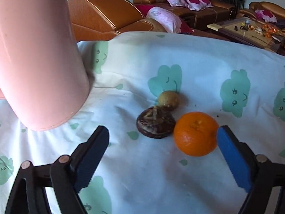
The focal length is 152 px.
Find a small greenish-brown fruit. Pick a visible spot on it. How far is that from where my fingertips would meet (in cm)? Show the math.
Where the fingertips would meet: at (162, 126), depth ≈ 13.1 cm
Small greenish-brown fruit: at (168, 99), depth ≈ 17.9 cm
Forward = object depth − fingertip depth = 17.9 − 13.1 = 4.8 cm
Right of the fingertips ≈ 0.8 cm
Down from the fingertips ≈ -1.9 cm
Distance = √(forward² + right² + down²) = √(4.8² + 0.8² + (-1.9)²) = 5.2 cm
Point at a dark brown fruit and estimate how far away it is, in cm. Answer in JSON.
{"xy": [156, 121], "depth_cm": 15.3}
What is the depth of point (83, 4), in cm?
88.2
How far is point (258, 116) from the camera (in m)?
0.181
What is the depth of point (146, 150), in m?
0.147
